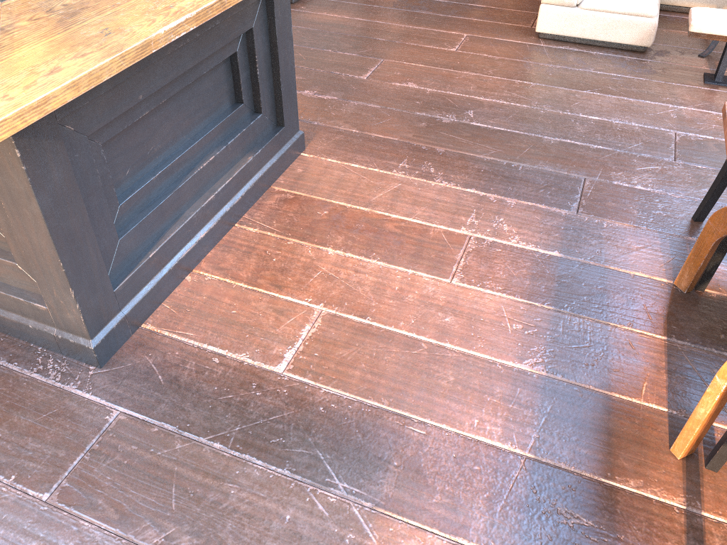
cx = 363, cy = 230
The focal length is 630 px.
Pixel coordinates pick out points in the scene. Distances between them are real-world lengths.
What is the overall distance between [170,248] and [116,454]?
30.6 inches

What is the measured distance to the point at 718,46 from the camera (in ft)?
14.2

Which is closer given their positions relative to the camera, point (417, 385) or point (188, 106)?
point (417, 385)

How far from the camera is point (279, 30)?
108 inches

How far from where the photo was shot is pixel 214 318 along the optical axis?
7.53 feet

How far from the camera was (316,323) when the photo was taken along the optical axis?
89.5 inches

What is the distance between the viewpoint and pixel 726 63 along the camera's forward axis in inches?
149

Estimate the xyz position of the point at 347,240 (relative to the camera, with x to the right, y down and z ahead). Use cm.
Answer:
(-7, 4, 265)

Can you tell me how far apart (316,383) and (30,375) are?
96 centimetres

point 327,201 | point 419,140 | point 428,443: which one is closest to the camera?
point 428,443

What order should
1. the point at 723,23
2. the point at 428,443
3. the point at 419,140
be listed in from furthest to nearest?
1. the point at 723,23
2. the point at 419,140
3. the point at 428,443

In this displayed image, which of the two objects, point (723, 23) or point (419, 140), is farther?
point (723, 23)

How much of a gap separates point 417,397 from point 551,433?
1.39ft

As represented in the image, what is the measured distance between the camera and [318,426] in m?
1.93

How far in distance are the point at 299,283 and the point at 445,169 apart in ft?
3.43

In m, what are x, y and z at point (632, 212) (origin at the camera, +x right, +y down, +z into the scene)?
(1.20, -0.08, 2.81)

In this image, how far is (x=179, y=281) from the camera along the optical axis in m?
2.43

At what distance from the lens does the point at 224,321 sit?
2.28 metres

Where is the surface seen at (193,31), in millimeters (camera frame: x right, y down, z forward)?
(-590, -689, 2180)

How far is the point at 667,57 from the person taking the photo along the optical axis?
4.19 meters

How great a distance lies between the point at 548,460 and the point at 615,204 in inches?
56.0

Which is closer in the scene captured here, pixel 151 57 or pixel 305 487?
pixel 305 487

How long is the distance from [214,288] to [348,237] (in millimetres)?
601
